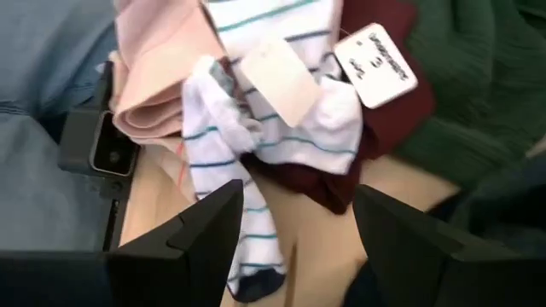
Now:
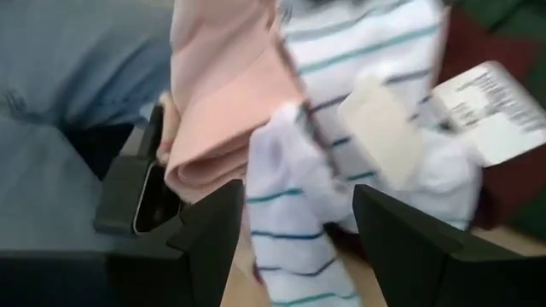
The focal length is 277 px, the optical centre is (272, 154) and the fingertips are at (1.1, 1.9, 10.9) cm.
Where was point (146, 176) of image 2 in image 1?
[99, 122]
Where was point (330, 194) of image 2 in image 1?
[241, 130]
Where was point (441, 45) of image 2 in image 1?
[338, 8]
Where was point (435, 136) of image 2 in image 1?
[329, 84]
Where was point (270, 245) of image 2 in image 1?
[202, 172]
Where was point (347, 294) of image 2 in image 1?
[259, 207]
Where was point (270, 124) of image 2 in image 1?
[192, 74]
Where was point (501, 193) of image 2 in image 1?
[381, 129]
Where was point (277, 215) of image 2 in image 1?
[204, 148]
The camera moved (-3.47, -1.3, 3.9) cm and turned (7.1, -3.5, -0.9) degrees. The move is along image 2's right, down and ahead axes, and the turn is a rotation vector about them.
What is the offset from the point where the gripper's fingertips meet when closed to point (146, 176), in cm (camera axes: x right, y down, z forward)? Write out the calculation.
In image 1: (99, 122)
Lens distortion: small
Without the rotation = (99, 122) rotated by (-7.1, 3.5, 0.9) degrees = (123, 155)
Parallax in x = 123 − 146 = -23 px
Pixels from centre = 123 − 272 = -149 px
Depth = (focal length × move right − pixels from centre × move ahead) ÷ parallax = (277 × (-3.47) − (-149) × 3.9) ÷ (-23) = (-961.19 − (-581.1)) ÷ (-23) = -380.09 ÷ (-23) = 16.5 cm
Right of the camera = (x − centre x) × depth ÷ focal length = (146 − 272) × 16.5 ÷ 277 = -7.5 cm
Down from the camera = (y − centre y) × depth ÷ focal length = (176 − 154) × 16.5 ÷ 277 = 1.3 cm
Offset = (right, down, depth) − fingertips = (-7.5, 1.3, 16.5) − (1.1, 1.9, 10.9) = (-8.6, -0.6, 5.6) cm
Would closing now pinch that exact spot? no
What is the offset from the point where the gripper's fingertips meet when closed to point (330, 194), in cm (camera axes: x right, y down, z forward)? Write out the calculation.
In image 1: (241, 130)
Lens distortion: small
Without the rotation = (241, 130) rotated by (-7.1, 3.5, 0.9) degrees = (258, 164)
Parallax in x = 258 − 330 = -72 px
Pixels from centre = 258 − 272 = -14 px
Depth = (focal length × move right − pixels from centre × move ahead) ÷ parallax = (277 × (-3.47) − (-14) × 3.9) ÷ (-72) = (-961.19 − (-54.6)) ÷ (-72) = -906.59 ÷ (-72) = 12.6 cm
Right of the camera = (x − centre x) × depth ÷ focal length = (330 − 272) × 12.6 ÷ 277 = 2.6 cm
Down from the camera = (y − centre y) × depth ÷ focal length = (194 − 154) × 12.6 ÷ 277 = 1.8 cm
Offset = (right, down, depth) − fingertips = (2.6, 1.8, 12.6) − (1.1, 1.9, 10.9) = (1.5, -0.1, 1.7) cm
Would closing now pinch that exact spot? no
